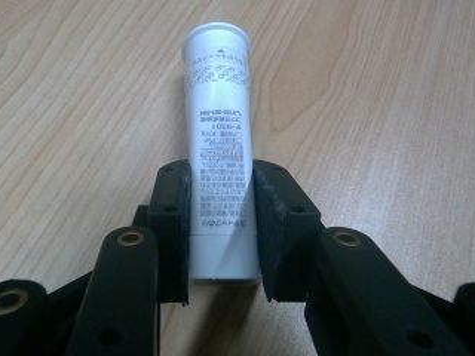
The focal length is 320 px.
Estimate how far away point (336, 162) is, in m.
0.12
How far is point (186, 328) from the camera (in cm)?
9.7
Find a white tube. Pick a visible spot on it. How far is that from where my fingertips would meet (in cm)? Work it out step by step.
Where the fingertips would meet: pixel (217, 199), depth ≈ 11.4 cm
White tube: pixel (223, 244), depth ≈ 8.7 cm
Forward = object depth - fingertip depth = 8.7 - 11.4 = -2.7 cm
Right of the fingertips ≈ -0.1 cm
Down from the fingertips ≈ 1.0 cm
Total distance = sqrt(forward^2 + right^2 + down^2) = sqrt((-2.7)^2 + (-0.1)^2 + 1.0^2) = 2.9 cm
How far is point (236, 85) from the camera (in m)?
0.10
